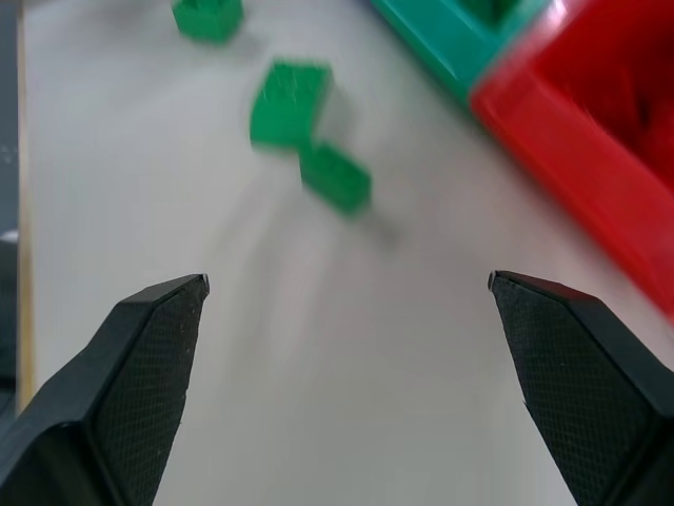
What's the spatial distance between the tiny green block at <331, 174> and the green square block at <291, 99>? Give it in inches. 2.0
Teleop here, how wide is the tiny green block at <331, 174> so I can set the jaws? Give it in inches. 0.8
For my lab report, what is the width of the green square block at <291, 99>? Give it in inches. 1.3
